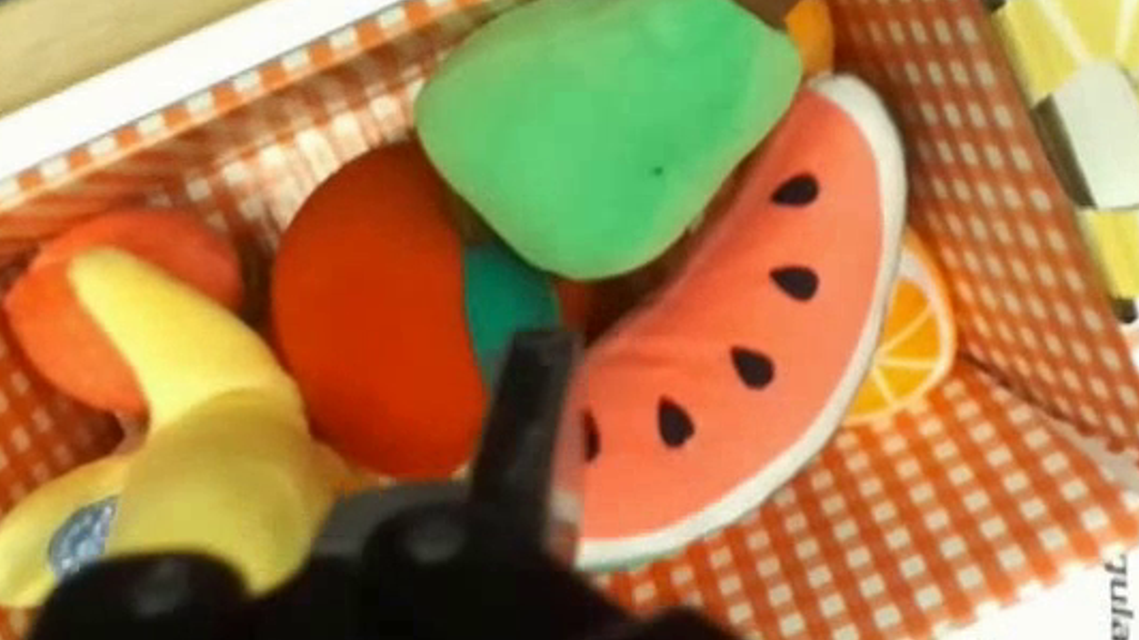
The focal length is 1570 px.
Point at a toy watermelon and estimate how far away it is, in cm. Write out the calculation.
Pixel: (731, 367)
Edge pixels: (670, 281), (841, 421)
Span in pixels = √((841 - 670)² + (421 - 281)²) = 221 px
Actual span ≈ 5.0 cm
Depth = focal length × actual span / span in pixels = 1570 × 5.0 / 221 = 35.5 cm
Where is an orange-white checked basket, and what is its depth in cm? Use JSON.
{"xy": [977, 495], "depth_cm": 38.9}
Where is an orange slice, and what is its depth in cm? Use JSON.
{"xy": [910, 362], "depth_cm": 41.0}
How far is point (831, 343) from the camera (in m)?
0.35
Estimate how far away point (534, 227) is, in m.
0.34
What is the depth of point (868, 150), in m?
0.36
